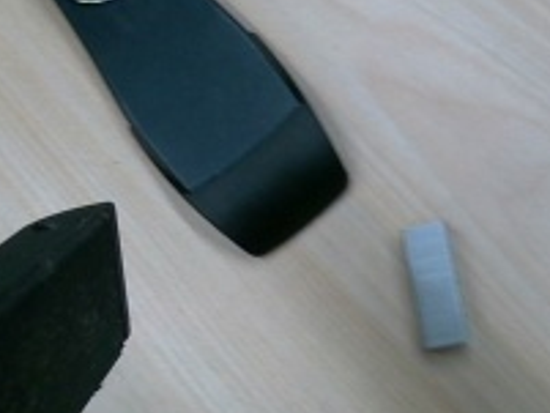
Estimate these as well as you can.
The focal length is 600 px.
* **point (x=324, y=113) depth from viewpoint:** 191 millimetres
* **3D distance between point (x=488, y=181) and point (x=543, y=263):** 29 millimetres
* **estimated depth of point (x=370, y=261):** 176 millimetres
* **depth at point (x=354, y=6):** 197 millimetres
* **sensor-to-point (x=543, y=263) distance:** 164 millimetres
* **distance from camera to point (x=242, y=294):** 183 millimetres
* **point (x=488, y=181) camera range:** 173 millimetres
